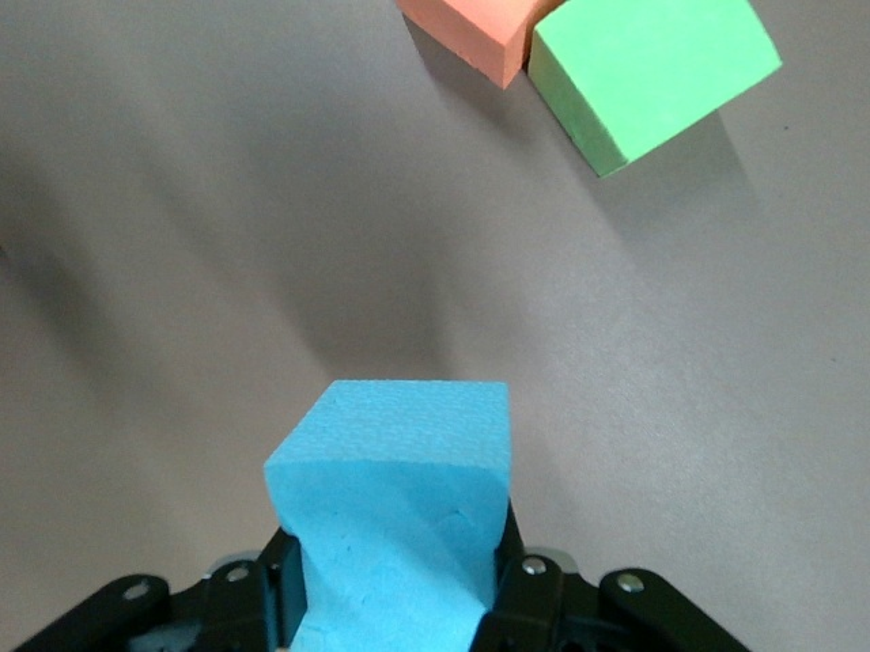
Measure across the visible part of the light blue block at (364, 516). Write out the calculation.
True size: about 5.4 cm
Edges: (279, 516), (505, 516)
Size in pixels = 505 - 279 = 226 px
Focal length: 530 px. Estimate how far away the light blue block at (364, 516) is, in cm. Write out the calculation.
Depth = focal length * true size / size in pixels = 530 * 5.4 / 226 = 12.7 cm
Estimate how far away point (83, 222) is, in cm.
28.2
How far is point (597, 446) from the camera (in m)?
0.264
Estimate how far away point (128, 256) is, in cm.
28.2
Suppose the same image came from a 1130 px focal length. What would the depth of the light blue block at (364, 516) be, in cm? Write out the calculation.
Depth = focal length * true size / size in pixels = 1130 * 5.4 / 226 = 27.0 cm
